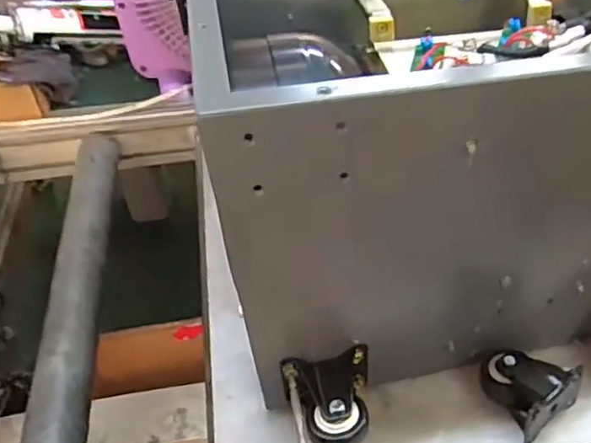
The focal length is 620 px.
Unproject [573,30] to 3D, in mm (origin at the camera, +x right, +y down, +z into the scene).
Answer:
(231, -158, 488)

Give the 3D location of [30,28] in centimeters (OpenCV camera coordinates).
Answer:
(-33.9, -25.6, 93.9)

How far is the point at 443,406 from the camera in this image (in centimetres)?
50.2

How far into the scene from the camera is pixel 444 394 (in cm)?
51.2

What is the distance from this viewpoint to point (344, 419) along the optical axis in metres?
0.450

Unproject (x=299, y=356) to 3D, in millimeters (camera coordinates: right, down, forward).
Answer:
(7, 106, 485)

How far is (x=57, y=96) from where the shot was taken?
949 mm

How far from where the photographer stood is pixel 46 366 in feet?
1.983

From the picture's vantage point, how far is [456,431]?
1.580 feet

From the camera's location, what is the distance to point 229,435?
1.674 feet

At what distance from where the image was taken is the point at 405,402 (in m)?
0.510

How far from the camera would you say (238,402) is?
0.531 m
